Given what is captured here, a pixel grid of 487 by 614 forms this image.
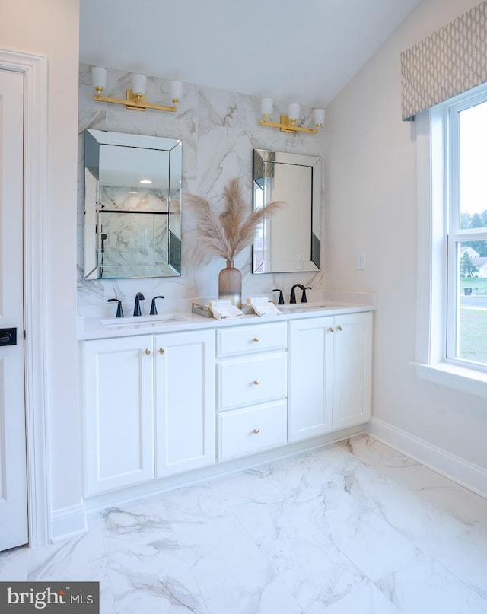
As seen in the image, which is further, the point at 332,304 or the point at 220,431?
the point at 332,304

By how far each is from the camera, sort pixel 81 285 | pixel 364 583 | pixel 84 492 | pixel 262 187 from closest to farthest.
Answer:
pixel 364 583, pixel 84 492, pixel 81 285, pixel 262 187

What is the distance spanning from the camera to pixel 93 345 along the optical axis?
183 cm

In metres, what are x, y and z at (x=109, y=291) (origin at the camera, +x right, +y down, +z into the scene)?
(-0.78, -0.09, 2.39)

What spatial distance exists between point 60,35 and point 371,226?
1971mm

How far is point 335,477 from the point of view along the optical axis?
88.1 inches

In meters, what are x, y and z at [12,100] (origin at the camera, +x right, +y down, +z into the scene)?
(-0.89, -0.79, 1.58)

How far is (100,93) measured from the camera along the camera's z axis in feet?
7.54

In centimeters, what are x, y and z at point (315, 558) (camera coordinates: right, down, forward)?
(28, 100, 163)

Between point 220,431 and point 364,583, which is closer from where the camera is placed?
point 364,583

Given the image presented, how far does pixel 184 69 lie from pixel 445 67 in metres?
1.43

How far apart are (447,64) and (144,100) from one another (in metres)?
1.62

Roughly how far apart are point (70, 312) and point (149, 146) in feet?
3.93

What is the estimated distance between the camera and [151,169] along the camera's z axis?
243cm

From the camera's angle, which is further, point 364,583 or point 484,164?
point 484,164

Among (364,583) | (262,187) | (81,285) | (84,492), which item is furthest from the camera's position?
(262,187)

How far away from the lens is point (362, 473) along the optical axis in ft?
7.46

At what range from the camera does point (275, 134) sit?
2.86 m

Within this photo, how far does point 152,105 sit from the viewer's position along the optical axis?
7.84 feet

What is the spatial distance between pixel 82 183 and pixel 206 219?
2.34 ft

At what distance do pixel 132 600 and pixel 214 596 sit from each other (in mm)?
284

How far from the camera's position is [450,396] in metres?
2.24

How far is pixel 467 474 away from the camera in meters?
2.14
